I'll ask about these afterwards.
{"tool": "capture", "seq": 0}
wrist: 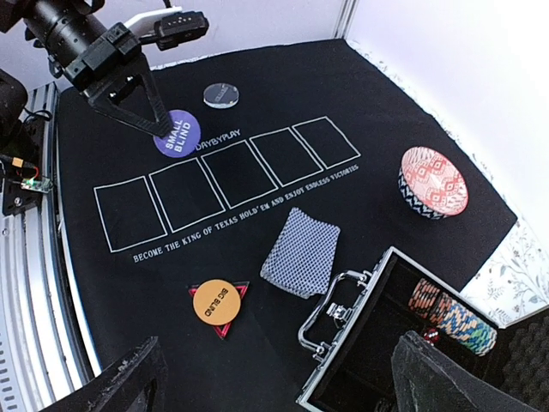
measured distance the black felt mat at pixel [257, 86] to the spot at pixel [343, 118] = 164 millimeters
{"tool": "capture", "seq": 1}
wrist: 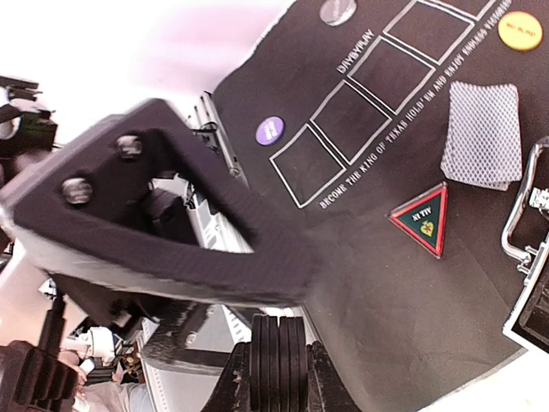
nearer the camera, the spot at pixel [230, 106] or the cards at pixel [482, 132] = the cards at pixel [482, 132]
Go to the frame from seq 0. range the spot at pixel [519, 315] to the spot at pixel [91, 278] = 601 millimeters
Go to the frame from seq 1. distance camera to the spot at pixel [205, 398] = 432 millimeters
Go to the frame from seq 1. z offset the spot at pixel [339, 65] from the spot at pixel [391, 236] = 89 millimeters
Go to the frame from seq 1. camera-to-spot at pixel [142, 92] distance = 590 millimeters
